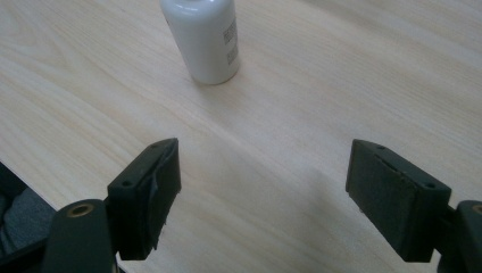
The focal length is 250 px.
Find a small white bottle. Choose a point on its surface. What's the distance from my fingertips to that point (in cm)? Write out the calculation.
Where the fingertips would meet: pixel (260, 150), depth ~ 11.2 cm
Small white bottle: pixel (201, 19), depth ~ 9.7 cm
Ahead = object depth - fingertip depth = 9.7 - 11.2 = -1.5 cm
Right of the fingertips ~ -2.4 cm
Down from the fingertips ~ -5.3 cm
Straight-line distance = sqrt(ahead**2 + right**2 + down**2) = sqrt((-1.5)**2 + (-2.4)**2 + (-5.3)**2) = 6.0 cm
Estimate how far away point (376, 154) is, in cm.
8.0
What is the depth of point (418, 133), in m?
0.128
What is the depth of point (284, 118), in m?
0.134
